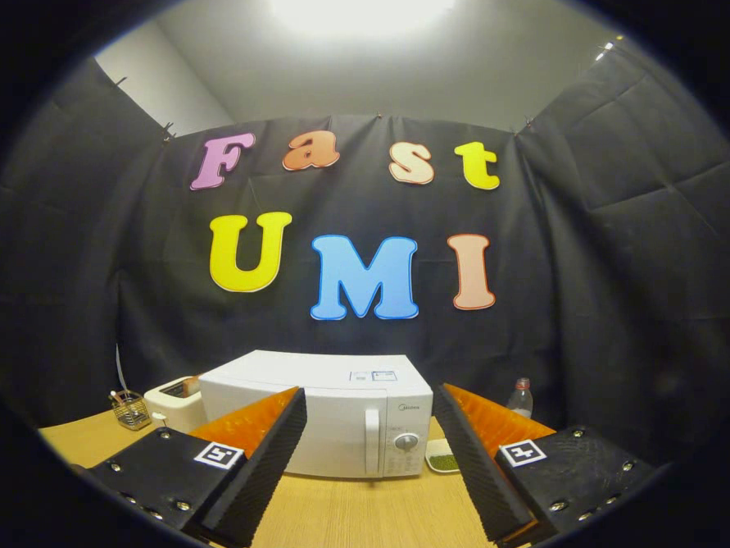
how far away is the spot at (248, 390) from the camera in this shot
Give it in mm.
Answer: 346 mm
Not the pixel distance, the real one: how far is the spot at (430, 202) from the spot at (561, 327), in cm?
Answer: 66.3 cm
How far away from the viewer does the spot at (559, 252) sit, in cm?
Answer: 70.9 cm
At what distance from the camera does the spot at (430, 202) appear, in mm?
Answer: 893 mm
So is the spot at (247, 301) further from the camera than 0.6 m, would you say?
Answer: yes
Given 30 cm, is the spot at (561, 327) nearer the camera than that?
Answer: no
